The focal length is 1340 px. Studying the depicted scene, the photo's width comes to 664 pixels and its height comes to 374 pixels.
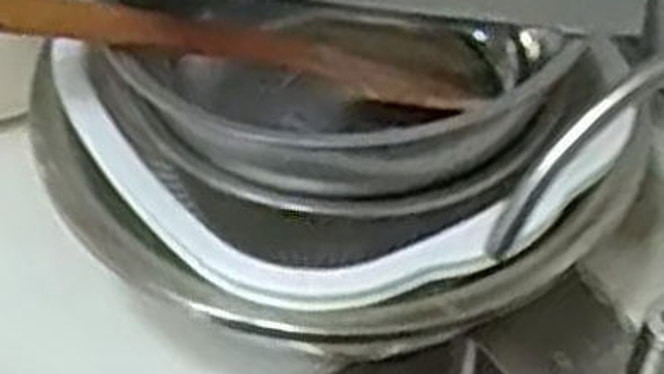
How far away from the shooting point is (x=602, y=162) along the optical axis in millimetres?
615

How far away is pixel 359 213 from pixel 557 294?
0.531 feet

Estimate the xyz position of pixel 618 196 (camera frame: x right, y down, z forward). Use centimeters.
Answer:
(13.1, 0.4, 61.7)

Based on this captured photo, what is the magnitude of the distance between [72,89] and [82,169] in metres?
0.04

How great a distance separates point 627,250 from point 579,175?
136mm

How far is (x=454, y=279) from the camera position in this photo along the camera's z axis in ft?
1.90

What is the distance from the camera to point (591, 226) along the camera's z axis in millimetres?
604

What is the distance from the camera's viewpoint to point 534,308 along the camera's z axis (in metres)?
0.70

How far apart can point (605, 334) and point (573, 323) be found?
1.8 centimetres

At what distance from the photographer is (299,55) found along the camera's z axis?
0.63 metres

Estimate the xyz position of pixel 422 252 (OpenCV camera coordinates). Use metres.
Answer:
(0.039, 0.028, 0.576)

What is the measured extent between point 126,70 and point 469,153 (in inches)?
6.02

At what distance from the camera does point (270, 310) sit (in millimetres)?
589

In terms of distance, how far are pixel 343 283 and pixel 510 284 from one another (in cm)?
7.5

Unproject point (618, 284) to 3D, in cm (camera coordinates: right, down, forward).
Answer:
(15.6, 5.3, 73.3)

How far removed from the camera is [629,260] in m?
0.73

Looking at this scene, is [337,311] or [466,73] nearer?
[337,311]

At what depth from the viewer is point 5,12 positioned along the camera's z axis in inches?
22.31

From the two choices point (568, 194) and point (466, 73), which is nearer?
point (568, 194)

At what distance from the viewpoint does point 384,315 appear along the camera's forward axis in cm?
57.6
